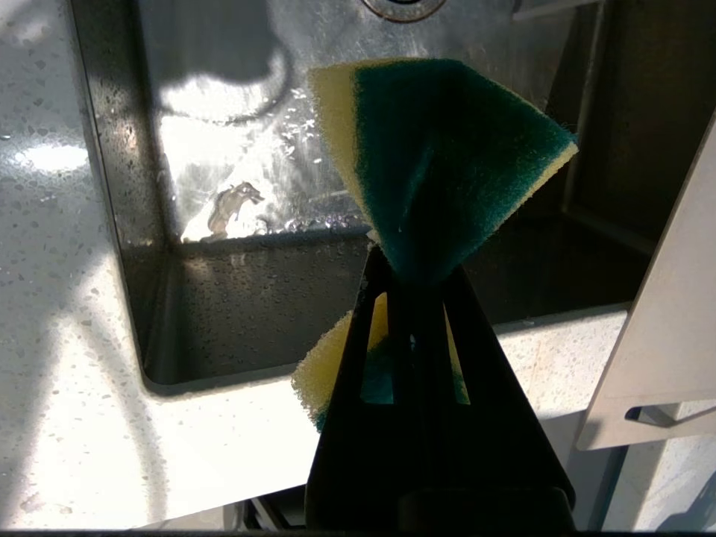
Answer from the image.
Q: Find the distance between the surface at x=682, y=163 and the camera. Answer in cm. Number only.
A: 46.7
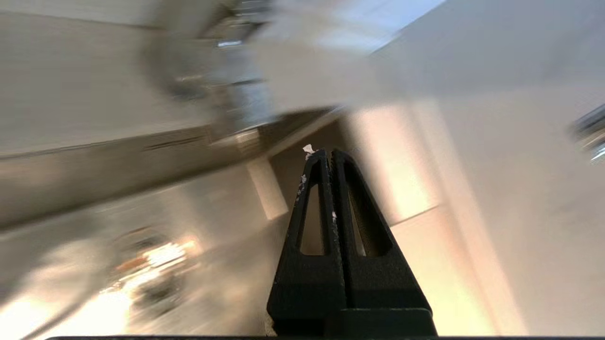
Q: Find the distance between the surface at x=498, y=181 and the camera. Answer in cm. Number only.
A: 51.6
